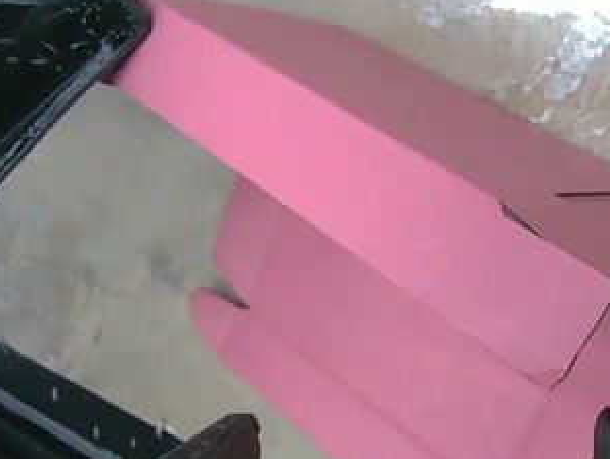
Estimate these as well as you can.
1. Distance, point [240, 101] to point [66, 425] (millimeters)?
Straight line: 277 millimeters.
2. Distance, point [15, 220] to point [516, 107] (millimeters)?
Straight line: 284 millimeters.
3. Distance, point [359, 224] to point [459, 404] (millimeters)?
Straight line: 97 millimeters.
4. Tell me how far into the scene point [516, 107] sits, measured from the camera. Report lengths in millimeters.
About 227 millimeters from the camera.
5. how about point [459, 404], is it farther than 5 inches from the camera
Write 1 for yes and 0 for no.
1
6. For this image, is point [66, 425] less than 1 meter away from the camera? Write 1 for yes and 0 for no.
1
